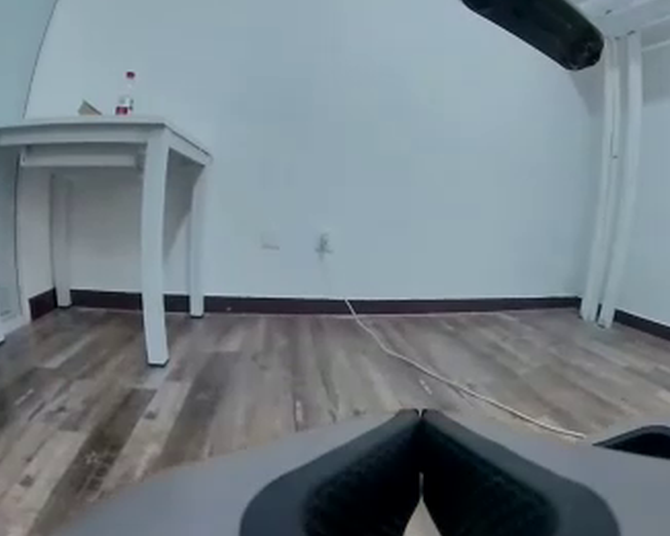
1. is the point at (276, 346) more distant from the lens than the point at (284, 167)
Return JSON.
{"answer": false}
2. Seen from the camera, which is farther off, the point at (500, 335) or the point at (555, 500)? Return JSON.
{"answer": "point at (500, 335)"}
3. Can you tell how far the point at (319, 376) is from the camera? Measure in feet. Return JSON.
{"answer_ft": 3.3}
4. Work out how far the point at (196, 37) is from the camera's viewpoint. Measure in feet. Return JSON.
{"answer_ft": 4.2}
